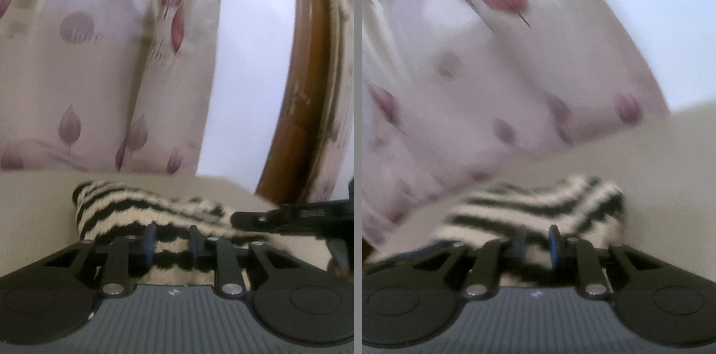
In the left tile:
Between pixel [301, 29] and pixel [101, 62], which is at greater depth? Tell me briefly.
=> From the camera's viewpoint, the farther of pixel [301, 29] and pixel [101, 62] is pixel [301, 29].
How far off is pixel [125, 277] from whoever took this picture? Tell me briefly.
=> The depth of pixel [125, 277] is 2.5in.
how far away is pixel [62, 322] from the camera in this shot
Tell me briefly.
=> From the viewpoint of this photo, pixel [62, 322] is 1.5in away.
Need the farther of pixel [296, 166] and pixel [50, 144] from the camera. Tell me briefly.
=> Checking pixel [296, 166] against pixel [50, 144], the farther from the camera turns out to be pixel [296, 166].
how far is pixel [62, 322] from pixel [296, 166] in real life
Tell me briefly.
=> The direct distance between pixel [296, 166] and pixel [62, 322] works out to 51.5in.
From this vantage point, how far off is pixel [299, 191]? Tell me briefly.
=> Pixel [299, 191] sits 45.6in from the camera.
